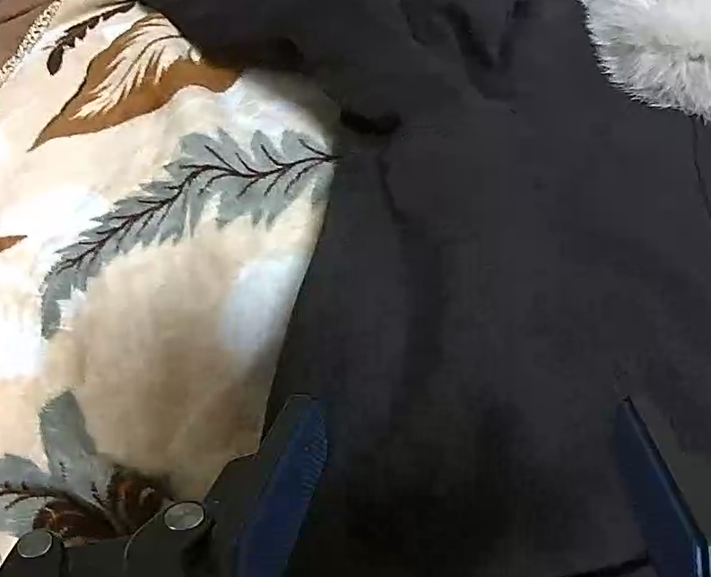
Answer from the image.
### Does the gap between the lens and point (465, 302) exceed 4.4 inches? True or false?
true

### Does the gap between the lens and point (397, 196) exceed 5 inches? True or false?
true

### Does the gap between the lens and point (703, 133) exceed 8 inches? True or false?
true

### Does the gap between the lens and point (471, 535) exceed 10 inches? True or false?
false

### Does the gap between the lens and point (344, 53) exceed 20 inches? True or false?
false

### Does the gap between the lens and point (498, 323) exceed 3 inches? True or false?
true

